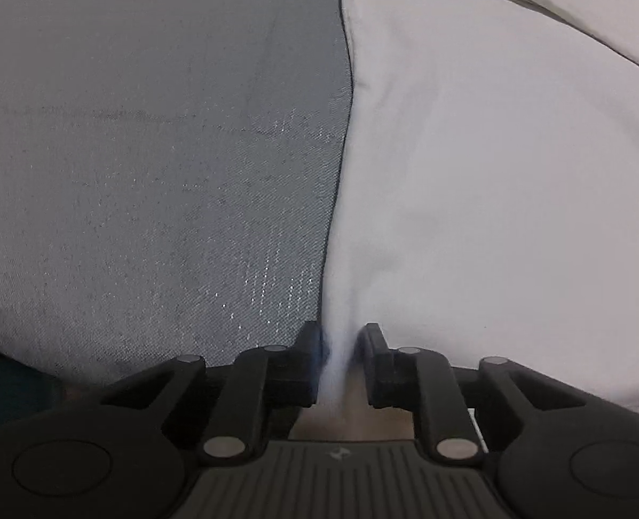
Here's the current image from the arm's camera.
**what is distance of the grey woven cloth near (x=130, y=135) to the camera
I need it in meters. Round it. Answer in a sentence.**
The distance between the lens and the grey woven cloth near (x=130, y=135) is 0.19 metres.

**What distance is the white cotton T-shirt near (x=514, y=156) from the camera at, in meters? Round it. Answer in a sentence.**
The camera's distance to the white cotton T-shirt near (x=514, y=156) comes out to 0.21 metres.

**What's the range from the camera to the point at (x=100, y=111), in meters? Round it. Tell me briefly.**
The depth of the point at (x=100, y=111) is 0.19 metres.

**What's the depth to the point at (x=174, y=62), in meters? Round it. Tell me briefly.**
The point at (x=174, y=62) sits 0.21 metres from the camera.

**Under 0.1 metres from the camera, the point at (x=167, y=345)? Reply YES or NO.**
NO.

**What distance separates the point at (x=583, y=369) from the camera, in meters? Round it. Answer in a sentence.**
Seen from the camera, the point at (x=583, y=369) lies at a depth of 0.17 metres.

